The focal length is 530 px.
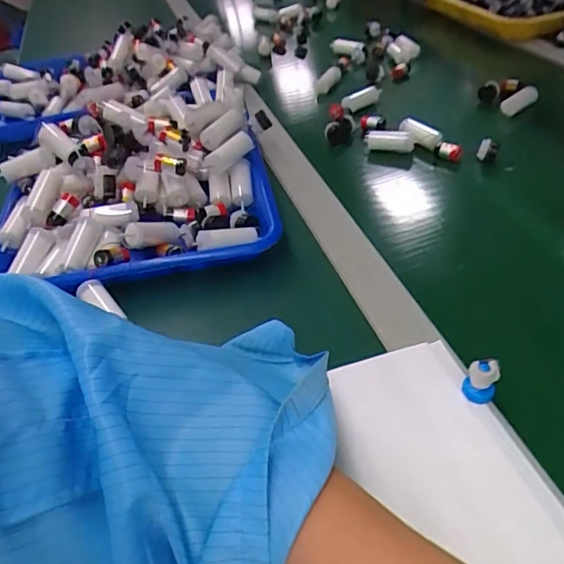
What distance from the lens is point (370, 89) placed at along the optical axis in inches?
26.82

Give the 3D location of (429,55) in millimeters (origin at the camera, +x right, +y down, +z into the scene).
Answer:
(286, -438, 1034)

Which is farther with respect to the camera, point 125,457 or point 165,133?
point 165,133

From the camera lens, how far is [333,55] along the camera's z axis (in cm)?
81.6

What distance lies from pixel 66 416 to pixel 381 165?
0.472 meters

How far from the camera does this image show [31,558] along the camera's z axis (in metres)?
0.186

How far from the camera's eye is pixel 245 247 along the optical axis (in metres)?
0.426

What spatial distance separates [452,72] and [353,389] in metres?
0.910

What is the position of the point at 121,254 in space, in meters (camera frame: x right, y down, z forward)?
(-0.128, -0.022, 0.429)

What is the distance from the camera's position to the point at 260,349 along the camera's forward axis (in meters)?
0.357

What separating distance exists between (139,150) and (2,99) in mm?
303

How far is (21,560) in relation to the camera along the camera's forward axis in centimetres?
18.3

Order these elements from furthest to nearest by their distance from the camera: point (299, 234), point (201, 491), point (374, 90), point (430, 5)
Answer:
point (430, 5) → point (374, 90) → point (299, 234) → point (201, 491)

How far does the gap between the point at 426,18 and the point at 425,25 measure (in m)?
0.028

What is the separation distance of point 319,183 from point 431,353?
0.918ft

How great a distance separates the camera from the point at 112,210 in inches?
18.66

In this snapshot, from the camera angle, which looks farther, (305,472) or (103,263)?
(103,263)

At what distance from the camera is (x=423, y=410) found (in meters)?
0.338

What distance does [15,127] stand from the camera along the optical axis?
650 millimetres

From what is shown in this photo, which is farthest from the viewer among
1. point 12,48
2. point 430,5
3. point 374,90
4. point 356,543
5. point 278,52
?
point 12,48

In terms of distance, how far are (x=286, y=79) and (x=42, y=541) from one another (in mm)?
825

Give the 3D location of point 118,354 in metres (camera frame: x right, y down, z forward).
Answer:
(-0.073, 0.032, 0.238)

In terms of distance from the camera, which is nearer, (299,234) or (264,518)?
(264,518)
